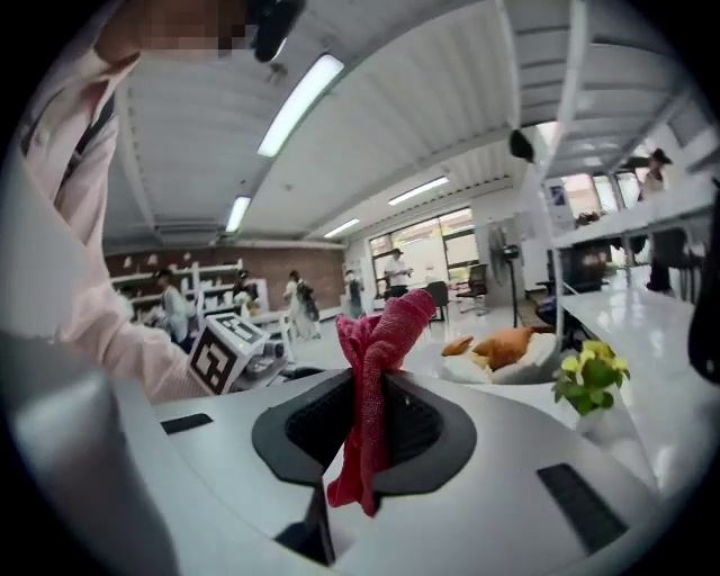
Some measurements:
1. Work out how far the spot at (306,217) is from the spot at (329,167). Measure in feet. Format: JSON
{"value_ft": 6.3}
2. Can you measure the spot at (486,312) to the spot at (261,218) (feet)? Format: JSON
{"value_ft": 17.7}
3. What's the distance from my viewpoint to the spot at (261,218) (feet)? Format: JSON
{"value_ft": 11.4}
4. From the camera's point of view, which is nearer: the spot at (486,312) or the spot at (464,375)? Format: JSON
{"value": "spot at (464,375)"}
